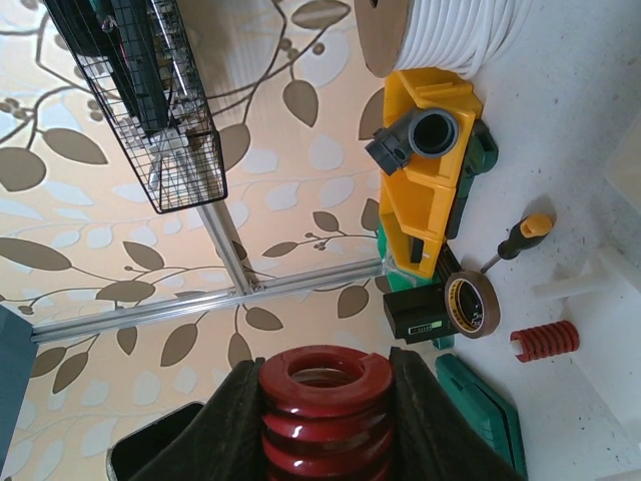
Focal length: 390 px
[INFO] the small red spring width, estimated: 0.027 meters.
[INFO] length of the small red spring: 0.055 meters.
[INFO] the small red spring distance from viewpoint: 0.353 meters.
